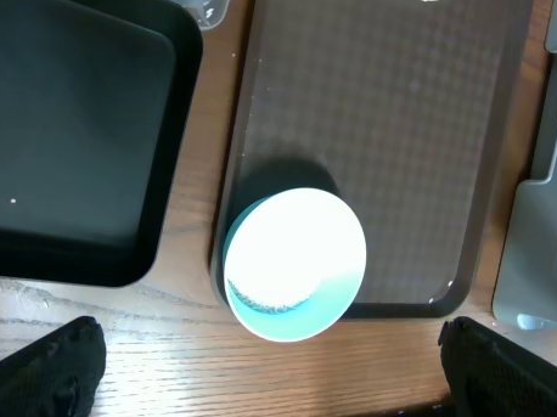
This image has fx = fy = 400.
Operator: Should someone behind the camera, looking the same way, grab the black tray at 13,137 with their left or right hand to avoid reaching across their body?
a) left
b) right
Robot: a)
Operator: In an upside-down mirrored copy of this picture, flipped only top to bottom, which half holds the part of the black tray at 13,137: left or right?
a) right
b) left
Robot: b)
